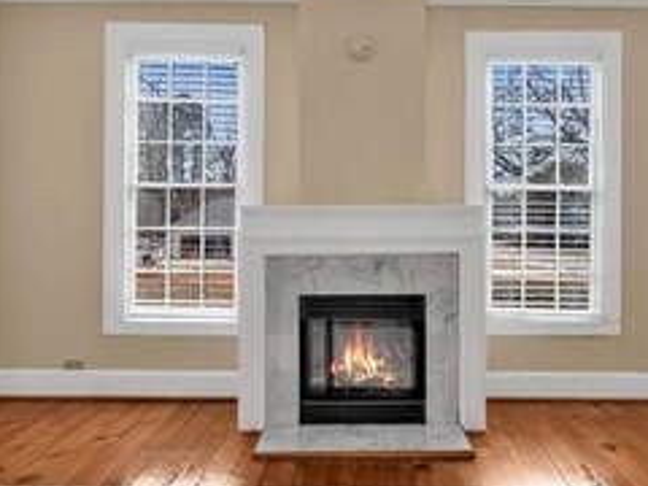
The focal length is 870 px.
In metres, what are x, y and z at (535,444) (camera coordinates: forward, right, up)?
(4.34, 1.07, -1.00)

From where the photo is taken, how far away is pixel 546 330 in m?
5.28

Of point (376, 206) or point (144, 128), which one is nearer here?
point (376, 206)

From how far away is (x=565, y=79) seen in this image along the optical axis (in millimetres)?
5314

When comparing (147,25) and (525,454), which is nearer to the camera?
(525,454)

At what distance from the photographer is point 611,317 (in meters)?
5.26

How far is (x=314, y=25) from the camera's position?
4.70m

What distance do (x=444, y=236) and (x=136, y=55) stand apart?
2.28 m

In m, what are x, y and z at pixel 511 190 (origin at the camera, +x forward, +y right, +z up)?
(5.34, 1.18, 0.33)

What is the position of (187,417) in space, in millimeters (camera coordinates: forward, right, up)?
(4970, -751, -967)

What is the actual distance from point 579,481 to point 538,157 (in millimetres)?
2249

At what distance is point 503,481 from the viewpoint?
148 inches

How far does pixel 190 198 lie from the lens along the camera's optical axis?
215 inches

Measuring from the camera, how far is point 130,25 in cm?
536

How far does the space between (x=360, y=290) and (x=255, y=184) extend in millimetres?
1064

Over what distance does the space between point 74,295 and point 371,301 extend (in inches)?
75.5

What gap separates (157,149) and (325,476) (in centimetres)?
247

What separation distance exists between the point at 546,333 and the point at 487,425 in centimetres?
85

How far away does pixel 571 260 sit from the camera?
5.34m

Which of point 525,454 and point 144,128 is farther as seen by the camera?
point 144,128

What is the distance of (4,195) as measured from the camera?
5.46m
